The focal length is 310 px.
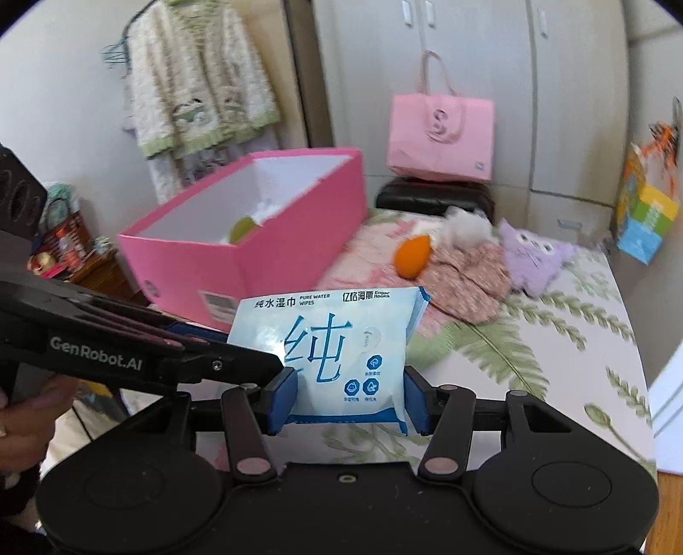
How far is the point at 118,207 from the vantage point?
4.005 feet

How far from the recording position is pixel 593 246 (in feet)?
2.793

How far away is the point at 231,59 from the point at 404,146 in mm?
738

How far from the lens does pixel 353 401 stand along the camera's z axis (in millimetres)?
133

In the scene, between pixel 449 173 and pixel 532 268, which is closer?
pixel 532 268

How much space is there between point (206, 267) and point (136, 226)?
15.8 centimetres

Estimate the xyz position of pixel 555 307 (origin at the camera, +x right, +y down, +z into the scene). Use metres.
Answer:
(0.224, 0.005, 0.291)

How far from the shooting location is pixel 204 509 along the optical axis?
0.136 ft

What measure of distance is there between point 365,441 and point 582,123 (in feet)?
3.560

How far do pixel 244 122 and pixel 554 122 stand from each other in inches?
42.49

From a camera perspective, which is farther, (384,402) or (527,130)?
(527,130)

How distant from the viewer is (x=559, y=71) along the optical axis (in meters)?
0.603

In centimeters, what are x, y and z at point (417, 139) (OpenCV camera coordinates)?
(21.0, -48.5, 84.2)

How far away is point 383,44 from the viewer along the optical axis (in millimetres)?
761

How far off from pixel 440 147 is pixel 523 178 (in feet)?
1.058

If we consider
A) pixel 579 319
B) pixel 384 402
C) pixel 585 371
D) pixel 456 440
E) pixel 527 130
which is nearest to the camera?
pixel 456 440

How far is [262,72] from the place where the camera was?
94.9cm

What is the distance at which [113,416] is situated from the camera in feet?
2.329

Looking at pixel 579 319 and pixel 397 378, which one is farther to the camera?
pixel 579 319

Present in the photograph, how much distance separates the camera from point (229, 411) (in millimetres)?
82

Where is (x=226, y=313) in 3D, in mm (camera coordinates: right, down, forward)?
(-114, 9, 291)

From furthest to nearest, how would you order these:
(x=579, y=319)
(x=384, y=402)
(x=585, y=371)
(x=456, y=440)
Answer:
(x=579, y=319)
(x=585, y=371)
(x=384, y=402)
(x=456, y=440)

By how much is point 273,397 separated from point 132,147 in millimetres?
1697
